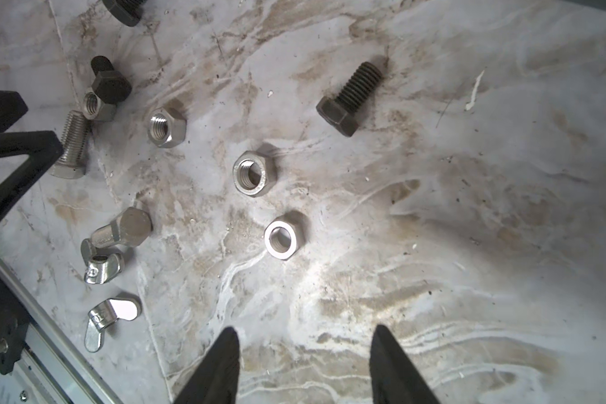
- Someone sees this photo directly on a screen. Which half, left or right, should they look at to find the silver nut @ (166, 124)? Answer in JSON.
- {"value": "left"}
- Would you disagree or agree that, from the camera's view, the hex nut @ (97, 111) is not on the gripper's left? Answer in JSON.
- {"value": "disagree"}
